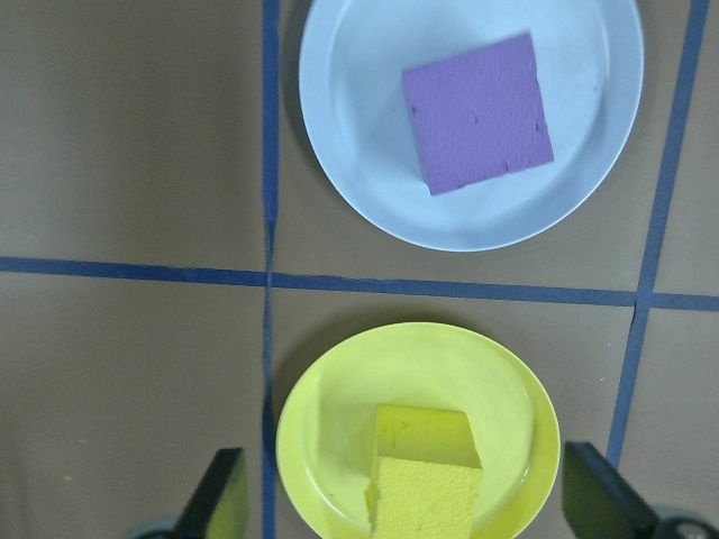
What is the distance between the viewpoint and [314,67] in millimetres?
296

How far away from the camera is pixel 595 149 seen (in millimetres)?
311

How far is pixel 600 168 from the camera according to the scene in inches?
12.22

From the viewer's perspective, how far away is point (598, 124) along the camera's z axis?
0.309 meters

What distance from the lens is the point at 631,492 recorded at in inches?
4.63

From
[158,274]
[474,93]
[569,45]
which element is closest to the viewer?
[474,93]

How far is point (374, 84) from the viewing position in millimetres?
304

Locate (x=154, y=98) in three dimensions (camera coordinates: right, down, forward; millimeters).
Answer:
(-125, -102, 310)

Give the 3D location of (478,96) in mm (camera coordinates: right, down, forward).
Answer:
(58, -88, 264)

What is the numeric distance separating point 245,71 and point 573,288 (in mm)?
245

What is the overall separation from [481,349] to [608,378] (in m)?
0.091

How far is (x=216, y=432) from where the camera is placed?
366 mm

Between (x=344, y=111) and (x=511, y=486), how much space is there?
0.923ft

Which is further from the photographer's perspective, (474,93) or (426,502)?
(426,502)

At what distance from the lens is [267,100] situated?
1.016 feet

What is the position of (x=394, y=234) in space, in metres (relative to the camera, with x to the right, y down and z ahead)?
(0.019, -0.021, 0.316)

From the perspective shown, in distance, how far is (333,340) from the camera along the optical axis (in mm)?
347

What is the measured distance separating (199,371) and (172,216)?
10.7 cm

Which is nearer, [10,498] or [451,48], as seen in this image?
[451,48]

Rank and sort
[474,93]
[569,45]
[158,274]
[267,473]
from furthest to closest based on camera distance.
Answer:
[267,473], [158,274], [569,45], [474,93]

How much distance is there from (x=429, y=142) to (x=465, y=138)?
0.019 m

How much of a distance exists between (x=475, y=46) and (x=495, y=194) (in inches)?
3.42

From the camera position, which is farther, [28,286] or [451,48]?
[28,286]
